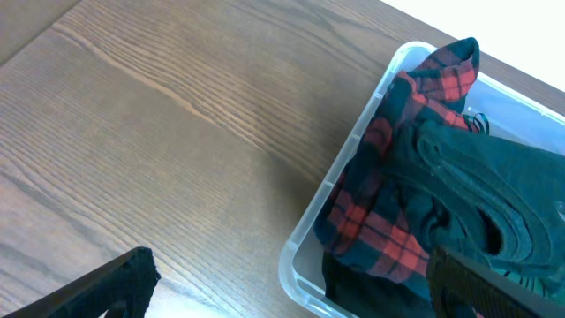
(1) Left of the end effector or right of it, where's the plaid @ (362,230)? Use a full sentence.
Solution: Relative to the end effector, the plaid @ (362,230) falls on the right.
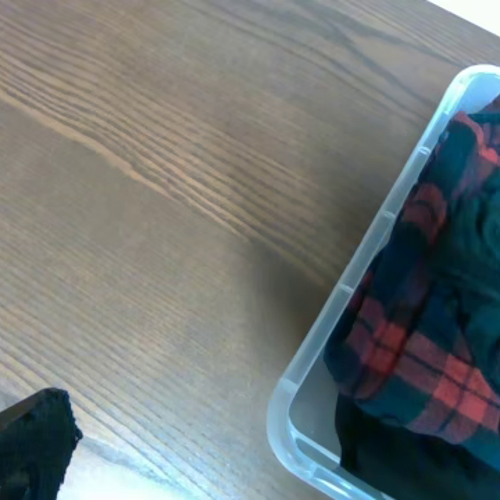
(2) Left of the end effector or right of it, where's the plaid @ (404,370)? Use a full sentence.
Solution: Relative to the end effector, the plaid @ (404,370) falls on the right.
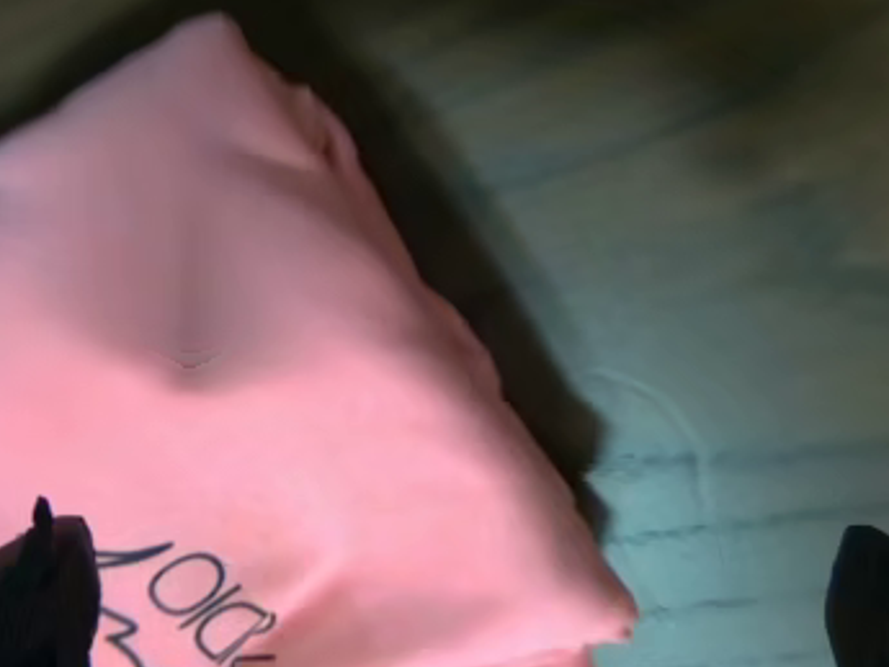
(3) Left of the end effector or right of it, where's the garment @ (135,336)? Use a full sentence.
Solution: Relative to the end effector, the garment @ (135,336) falls on the left.
